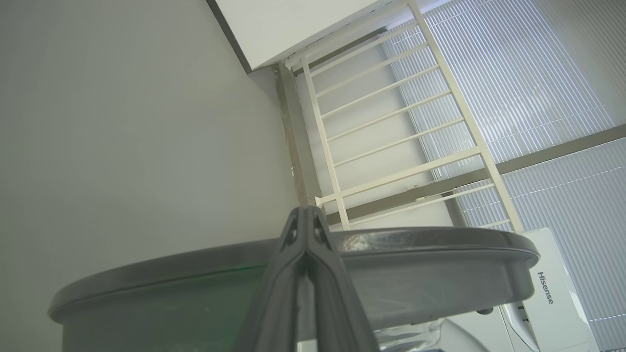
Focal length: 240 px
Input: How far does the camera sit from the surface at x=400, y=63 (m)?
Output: About 1.338 metres.
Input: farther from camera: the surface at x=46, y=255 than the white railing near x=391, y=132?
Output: no
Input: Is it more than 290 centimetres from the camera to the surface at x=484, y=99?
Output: no
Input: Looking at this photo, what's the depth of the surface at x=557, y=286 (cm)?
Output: Its depth is about 35.3 centimetres.
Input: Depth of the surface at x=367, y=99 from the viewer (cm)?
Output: Maybe 137.0 centimetres.
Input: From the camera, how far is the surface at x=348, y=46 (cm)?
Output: I'd say 150.6 centimetres.
